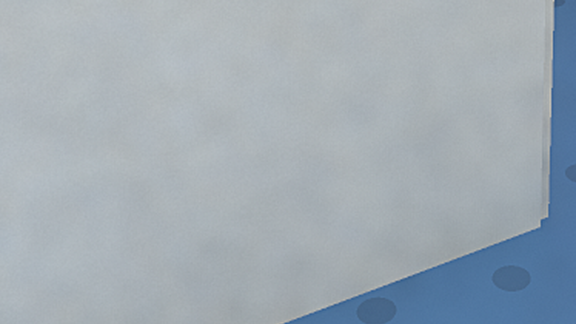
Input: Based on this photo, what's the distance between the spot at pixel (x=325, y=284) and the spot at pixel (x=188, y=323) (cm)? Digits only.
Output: 4
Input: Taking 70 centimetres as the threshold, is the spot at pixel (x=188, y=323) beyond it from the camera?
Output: Nope.
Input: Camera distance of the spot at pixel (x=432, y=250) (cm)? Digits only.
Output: 35
